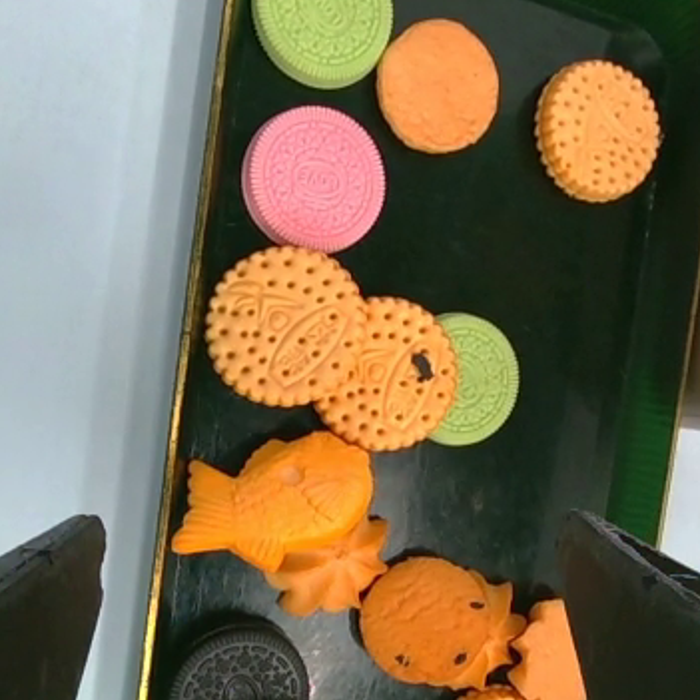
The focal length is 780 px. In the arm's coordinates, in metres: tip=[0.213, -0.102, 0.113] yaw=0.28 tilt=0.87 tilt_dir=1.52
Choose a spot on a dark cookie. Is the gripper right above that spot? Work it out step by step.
Dark cookie: at (240, 683)
Going straight down, the gripper lands at: (225, 477)
Offset right in the image ~ 0.003 m
Offset up in the image ~ -0.064 m
Image right, in the arm's axes = (cos(yaw), sin(yaw)) = (cos(0.28), sin(0.28)) = (0.961, 0.276)
Image up, in the arm's axes = (-sin(yaw), cos(yaw)) = (-0.276, 0.961)
Move = offset right * image right + offset up * image up = 0.003 * (0.961, 0.276) + (-0.064) * (-0.276, 0.961) = (0.021, -0.061) m
New position = tip + move = (0.213, -0.102) + (0.021, -0.061) = (0.234, -0.163) m
Length of the move = sqrt(0.021**2 + (-0.061)**2) = 0.065 m
Lined up (within 0.02 m)? 0.065 >= 0.02, so no
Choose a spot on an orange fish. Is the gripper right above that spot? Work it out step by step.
Orange fish: at (298, 497)
Going straight down, the gripper lands at: (225, 477)
Offset right in the image ~ 0.019 m
Offset up in the image ~ -0.006 m
Image right, in the arm's axes = (cos(yaw), sin(yaw)) = (cos(0.28), sin(0.28)) = (0.961, 0.276)
Image up, in the arm's axes = (-sin(yaw), cos(yaw)) = (-0.276, 0.961)
Move = offset right * image right + offset up * image up = 0.019 * (0.961, 0.276) + (-0.006) * (-0.276, 0.961) = (0.020, -0.001) m
New position = tip + move = (0.213, -0.102) + (0.020, -0.001) = (0.233, -0.103) m
Length of the move = sqrt(0.020**2 + (-0.001)**2) = 0.02002 m
Lined up (within 0.02 m)? 0.02002 >= 0.02, so no
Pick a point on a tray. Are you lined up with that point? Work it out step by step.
Tray: at (585, 284)
Going straight down, the gripper lands at: (225, 477)
Offset right in the image ~ 0.139 m
Offset up in the image ~ 0.064 m
Image right, in the arm's axes = (cos(yaw), sin(yaw)) = (cos(0.28), sin(0.28)) = (0.961, 0.276)
Image up, in the arm's axes = (-sin(yaw), cos(yaw)) = (-0.276, 0.961)
Move = offset right * image right + offset up * image up = 0.139 * (0.961, 0.276) + 0.064 * (-0.276, 0.961) = (0.116, 0.100) m
New position = tip + move = (0.213, -0.102) + (0.116, 0.100) = (0.329, -0.002) m
Length of the move = sqrt(0.116**2 + 0.100**2) = 0.153 m
Lined up (within 0.02 m)? 0.153 >= 0.02, so no
